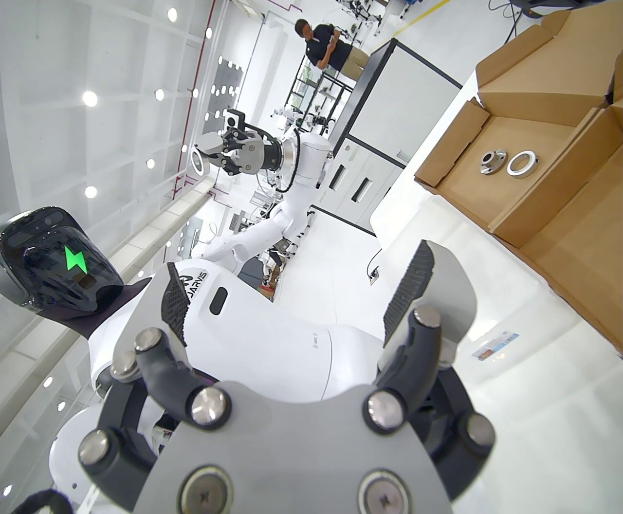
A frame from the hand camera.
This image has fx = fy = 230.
Q1. What is the depth value of the point at (215, 348)? Measure in meters. Return JSON.
A1. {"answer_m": 0.40}

Q2. What is the depth value of the point at (70, 181)? Measure in meters. Return JSON.
A2. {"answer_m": 4.04}

Q3. What is the depth value of the point at (298, 278)? Measure in meters. Return JSON.
A3. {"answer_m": 4.72}

Q4. What is the depth value of the point at (286, 10)? Measure in meters. Return JSON.
A4. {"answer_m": 5.47}

